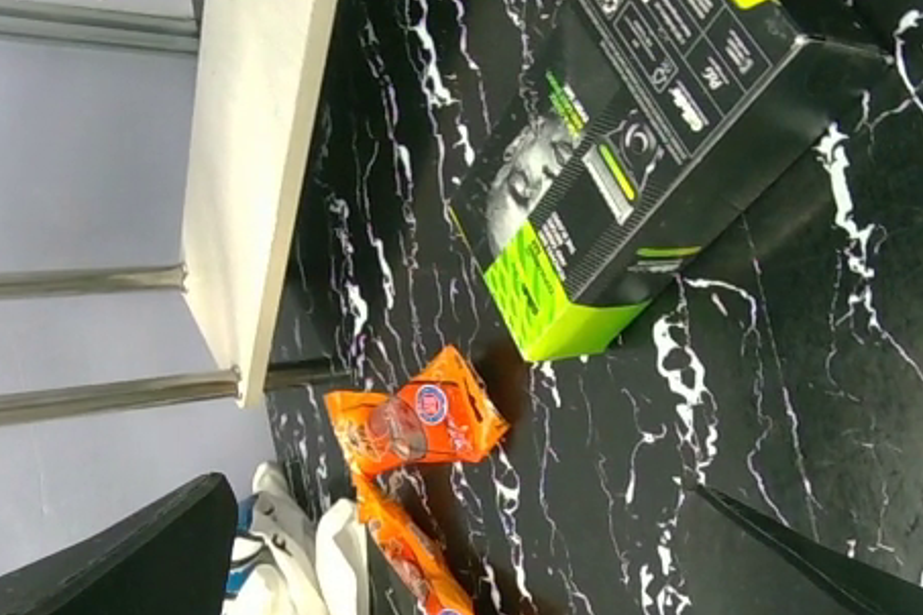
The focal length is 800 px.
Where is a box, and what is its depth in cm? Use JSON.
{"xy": [701, 58], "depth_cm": 27.5}
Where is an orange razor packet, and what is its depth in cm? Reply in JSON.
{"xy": [416, 556], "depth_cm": 55.8}
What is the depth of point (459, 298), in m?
0.511
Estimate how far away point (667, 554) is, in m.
0.393
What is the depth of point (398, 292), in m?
0.574
